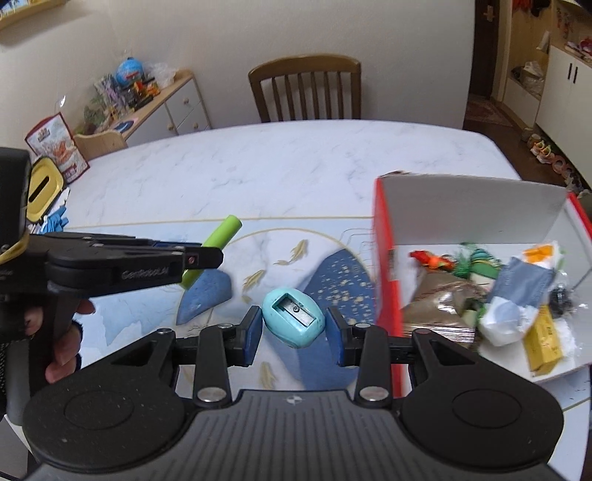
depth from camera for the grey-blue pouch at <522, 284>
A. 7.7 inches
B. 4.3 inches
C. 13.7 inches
A.
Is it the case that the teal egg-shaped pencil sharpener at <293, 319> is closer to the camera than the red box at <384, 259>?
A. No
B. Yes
B.
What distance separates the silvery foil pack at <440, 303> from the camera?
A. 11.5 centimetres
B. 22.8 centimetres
B.
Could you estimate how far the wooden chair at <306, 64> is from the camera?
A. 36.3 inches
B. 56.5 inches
A.
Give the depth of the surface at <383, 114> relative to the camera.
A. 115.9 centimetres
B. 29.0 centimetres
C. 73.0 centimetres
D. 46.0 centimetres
A.
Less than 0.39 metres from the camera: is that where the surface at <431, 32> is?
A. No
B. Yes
A.
